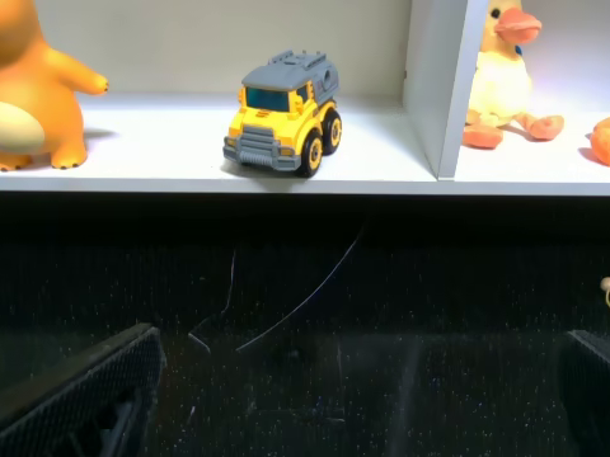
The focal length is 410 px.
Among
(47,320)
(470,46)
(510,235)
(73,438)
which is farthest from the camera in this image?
(510,235)

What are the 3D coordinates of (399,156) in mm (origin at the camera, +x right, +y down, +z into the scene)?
(75, -56, 319)

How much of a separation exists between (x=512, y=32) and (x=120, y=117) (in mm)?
353

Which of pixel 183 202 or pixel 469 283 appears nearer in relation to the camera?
pixel 469 283

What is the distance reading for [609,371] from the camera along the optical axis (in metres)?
0.076

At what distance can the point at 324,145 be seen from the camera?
1.031 ft

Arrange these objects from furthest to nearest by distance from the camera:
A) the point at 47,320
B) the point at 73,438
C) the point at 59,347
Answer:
the point at 47,320 > the point at 59,347 > the point at 73,438

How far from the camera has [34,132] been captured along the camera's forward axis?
283 mm

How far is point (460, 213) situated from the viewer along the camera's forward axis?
0.423m

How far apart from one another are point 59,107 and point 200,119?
0.408 feet

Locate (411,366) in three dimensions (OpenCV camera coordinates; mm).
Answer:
(71, 92, 270)

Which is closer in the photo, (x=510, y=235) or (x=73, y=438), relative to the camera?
(x=73, y=438)

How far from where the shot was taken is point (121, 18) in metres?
0.428

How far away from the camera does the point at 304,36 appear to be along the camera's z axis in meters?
0.428

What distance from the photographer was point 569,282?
332 mm

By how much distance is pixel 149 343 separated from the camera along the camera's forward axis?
97 mm

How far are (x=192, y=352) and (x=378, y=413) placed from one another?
0.130 meters

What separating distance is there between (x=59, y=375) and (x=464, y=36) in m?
0.265

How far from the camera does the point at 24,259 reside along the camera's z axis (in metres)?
0.376

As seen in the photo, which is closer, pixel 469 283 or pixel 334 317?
pixel 334 317

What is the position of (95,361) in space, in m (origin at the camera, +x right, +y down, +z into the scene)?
(-0.041, 0.026, 0.083)

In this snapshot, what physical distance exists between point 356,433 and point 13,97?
0.967ft

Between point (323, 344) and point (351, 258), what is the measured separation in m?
0.101
